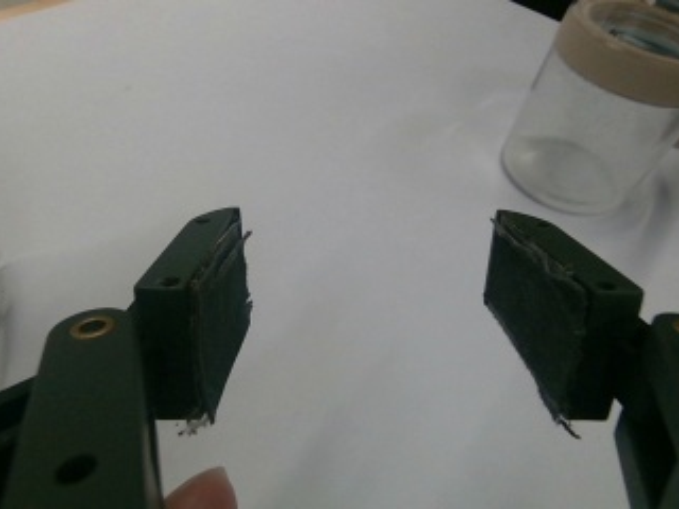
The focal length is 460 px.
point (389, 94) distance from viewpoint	0.33 meters.
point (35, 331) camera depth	0.19 meters.
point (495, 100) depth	0.34 meters.
